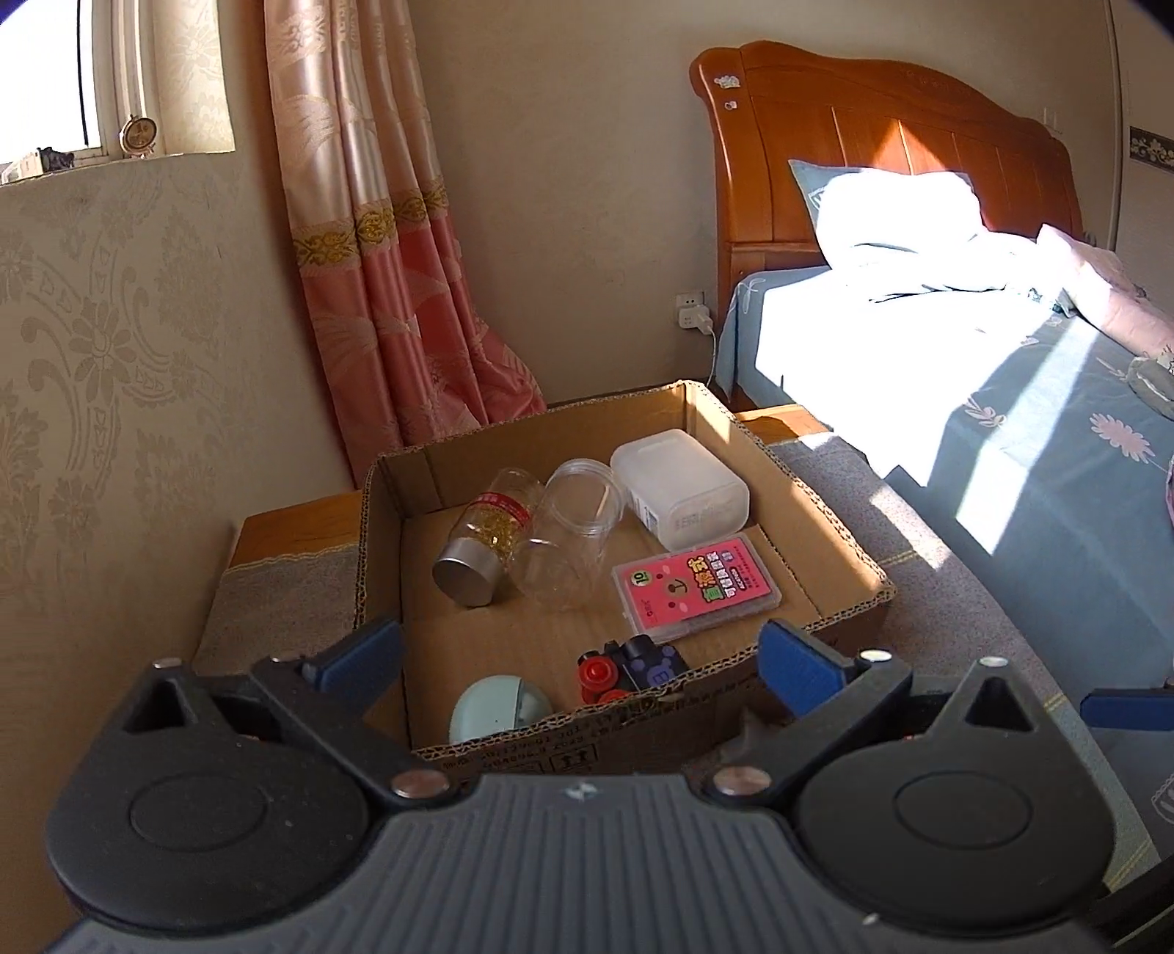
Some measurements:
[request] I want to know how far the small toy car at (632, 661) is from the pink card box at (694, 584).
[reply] 7.2 centimetres.
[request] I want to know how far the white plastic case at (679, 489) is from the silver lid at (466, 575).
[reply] 14.1 centimetres.
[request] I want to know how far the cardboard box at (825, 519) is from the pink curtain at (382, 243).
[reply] 72.6 centimetres.
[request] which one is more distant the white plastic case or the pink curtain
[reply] The pink curtain.
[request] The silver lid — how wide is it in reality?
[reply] 3.8 centimetres.
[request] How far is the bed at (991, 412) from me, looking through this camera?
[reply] 67.8 centimetres.
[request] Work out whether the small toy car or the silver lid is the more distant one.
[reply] The silver lid.
